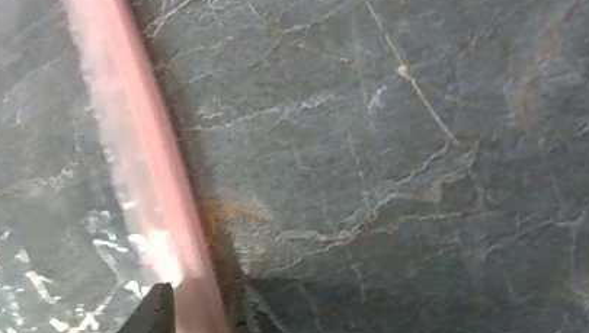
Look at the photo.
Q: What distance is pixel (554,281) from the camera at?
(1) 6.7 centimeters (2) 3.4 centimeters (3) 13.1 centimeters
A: 3
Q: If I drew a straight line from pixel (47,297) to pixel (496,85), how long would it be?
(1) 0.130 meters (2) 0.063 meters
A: 1
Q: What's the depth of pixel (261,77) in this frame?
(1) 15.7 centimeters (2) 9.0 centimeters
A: 1
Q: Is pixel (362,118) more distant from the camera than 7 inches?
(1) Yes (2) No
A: 2
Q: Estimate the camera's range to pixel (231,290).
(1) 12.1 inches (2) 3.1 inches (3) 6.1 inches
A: 3
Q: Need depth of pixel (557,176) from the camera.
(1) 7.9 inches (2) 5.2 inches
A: 2
